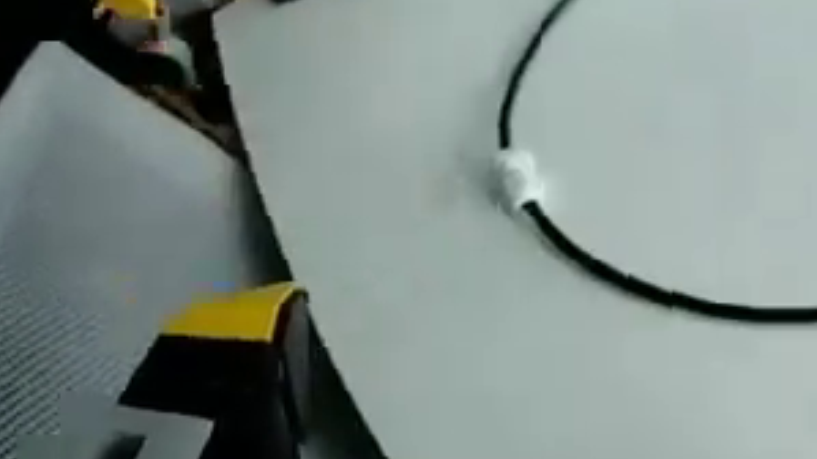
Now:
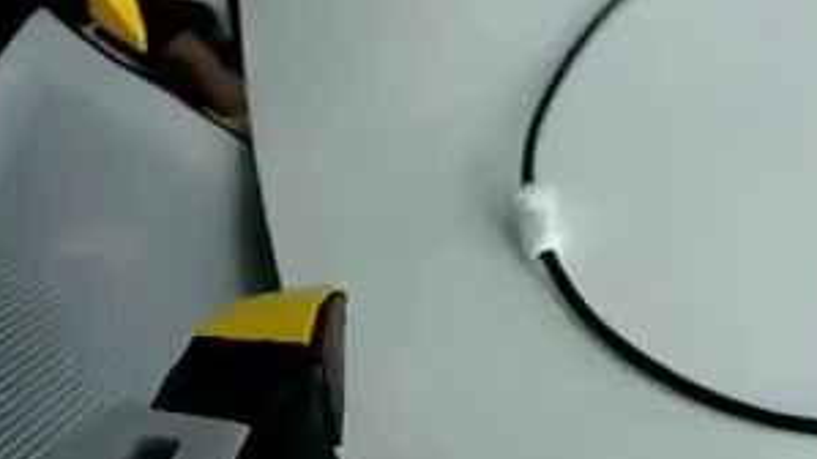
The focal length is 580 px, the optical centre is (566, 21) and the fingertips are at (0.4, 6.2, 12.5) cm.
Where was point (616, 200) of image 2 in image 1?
[587, 164]
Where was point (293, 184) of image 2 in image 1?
[290, 184]
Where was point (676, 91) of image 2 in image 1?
[631, 69]
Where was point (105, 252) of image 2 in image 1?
[121, 256]
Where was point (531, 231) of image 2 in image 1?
[513, 186]
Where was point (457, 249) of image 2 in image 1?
[447, 213]
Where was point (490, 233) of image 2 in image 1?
[475, 196]
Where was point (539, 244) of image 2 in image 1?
[521, 197]
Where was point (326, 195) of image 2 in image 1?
[321, 188]
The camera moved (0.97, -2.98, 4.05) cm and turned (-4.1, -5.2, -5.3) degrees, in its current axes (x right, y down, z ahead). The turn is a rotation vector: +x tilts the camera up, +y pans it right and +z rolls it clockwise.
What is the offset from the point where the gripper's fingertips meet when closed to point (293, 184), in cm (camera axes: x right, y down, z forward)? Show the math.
In image 1: (290, 184)
Lens distortion: large, but it has little effect on this depth
With the camera's turn undone = (290, 184) rotated by (4.1, 5.2, 5.3) degrees = (345, 113)
Shift in y = 113 - 184 = -71 px
Pixels from centre = 113 - 21 = 92 px
Depth = (focal length * move down - pixels from centre * move ahead) / shift = (580 * (-2.98) - 92 * 4.05) / (-71) = (-1728.4 - 372.6) / (-71) = -2101 / (-71) = 29.6 cm
Right of the camera ~ -15.6 cm
Down from the camera ~ 9.3 cm
From the fingertips = (right, down, depth) - fingertips = (-15.6, 9.3, 29.6) - (0.4, 6.2, 12.5) = (-16.0, 3.1, 17.1) cm
Between the fingers? no
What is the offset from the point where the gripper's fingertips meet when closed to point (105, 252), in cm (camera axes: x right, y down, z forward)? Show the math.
In image 1: (121, 256)
Lens distortion: too large to triangulate
Estimated depth ~ 20.4 cm
Right of the camera ~ -23.2 cm
Down from the camera ~ 11.6 cm
From the fingertips = (right, down, depth) - fingertips = (-23.2, 11.6, 20.4) - (0.4, 6.2, 12.5) = (-23.6, 5.4, 7.9) cm
Between the fingers? no
